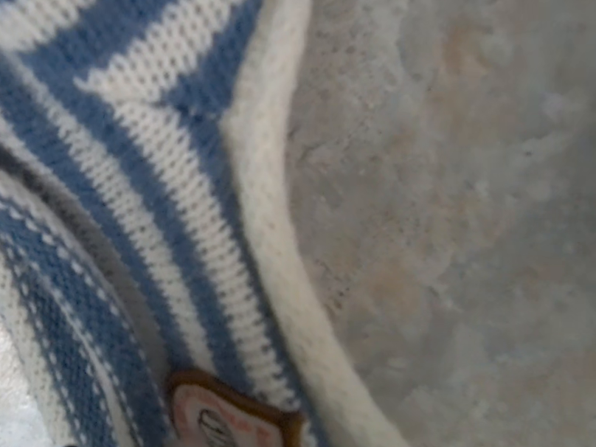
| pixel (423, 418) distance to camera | 0.14 m |
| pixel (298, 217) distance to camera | 0.12 m |
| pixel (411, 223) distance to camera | 0.13 m |
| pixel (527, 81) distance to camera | 0.13 m |
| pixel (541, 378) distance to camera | 0.14 m |
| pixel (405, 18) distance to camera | 0.11 m |
